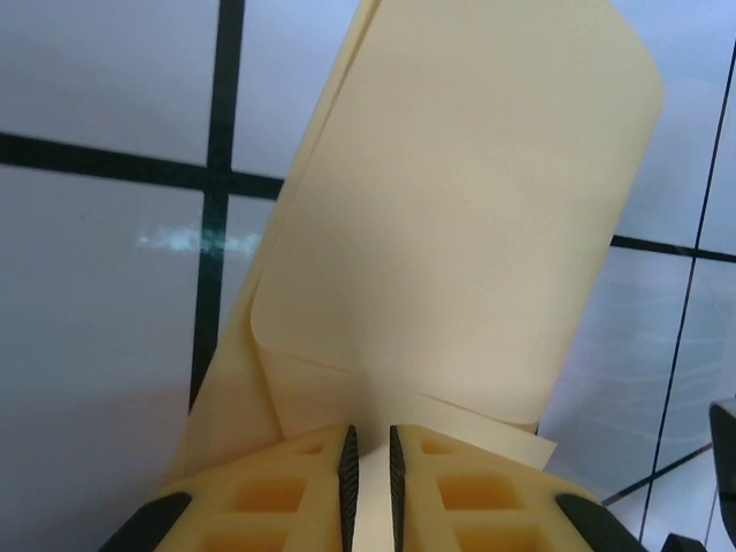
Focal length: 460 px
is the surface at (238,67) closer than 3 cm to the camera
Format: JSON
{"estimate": false}
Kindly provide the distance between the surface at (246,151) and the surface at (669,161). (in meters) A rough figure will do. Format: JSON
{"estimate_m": 0.16}
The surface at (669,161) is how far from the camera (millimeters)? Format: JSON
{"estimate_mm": 162}
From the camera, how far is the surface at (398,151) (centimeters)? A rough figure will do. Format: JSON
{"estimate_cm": 9}
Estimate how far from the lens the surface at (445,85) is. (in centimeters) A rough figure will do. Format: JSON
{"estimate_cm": 10}
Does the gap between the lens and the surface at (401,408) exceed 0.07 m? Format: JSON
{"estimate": true}
